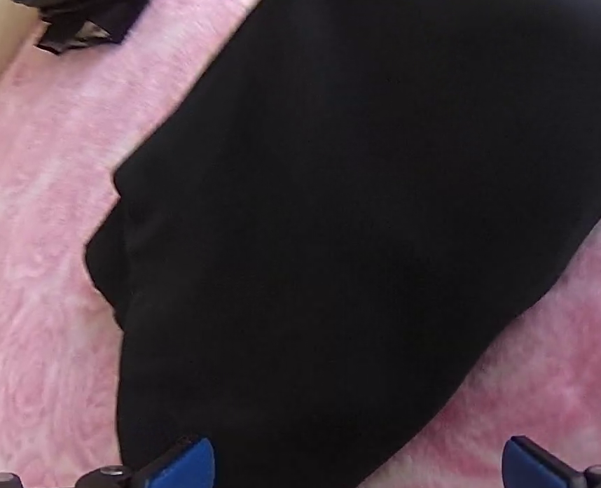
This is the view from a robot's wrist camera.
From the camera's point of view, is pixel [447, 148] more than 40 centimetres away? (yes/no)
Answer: no
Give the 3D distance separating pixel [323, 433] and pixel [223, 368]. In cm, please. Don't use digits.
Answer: six centimetres
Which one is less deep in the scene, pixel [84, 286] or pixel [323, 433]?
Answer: pixel [323, 433]
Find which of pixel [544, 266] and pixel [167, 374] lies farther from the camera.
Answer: pixel [167, 374]
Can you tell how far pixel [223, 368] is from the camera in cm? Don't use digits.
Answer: twenty-six centimetres
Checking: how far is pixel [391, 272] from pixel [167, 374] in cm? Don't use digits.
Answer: thirteen centimetres
